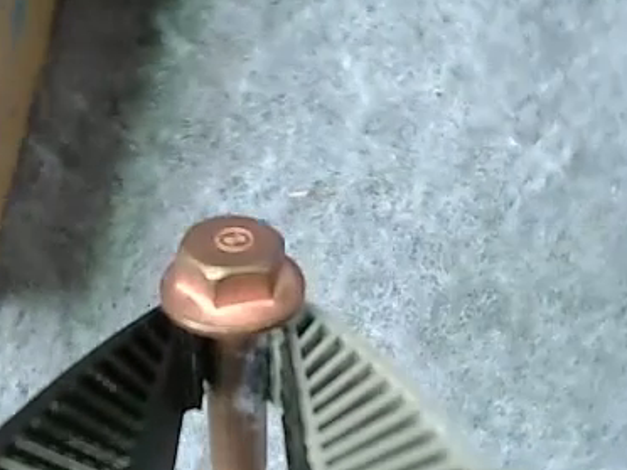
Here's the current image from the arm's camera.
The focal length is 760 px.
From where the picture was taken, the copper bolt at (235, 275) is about 4.4 inches away.
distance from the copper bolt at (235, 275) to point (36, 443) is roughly 1.4 inches
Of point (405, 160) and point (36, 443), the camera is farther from point (405, 160).
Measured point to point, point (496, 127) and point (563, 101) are 0.6 inches apart.
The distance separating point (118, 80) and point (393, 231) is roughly 3.1 inches.
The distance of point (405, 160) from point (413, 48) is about 1.1 inches.
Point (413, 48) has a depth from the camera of 6.9 inches.
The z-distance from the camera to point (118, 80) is 7.1 inches.
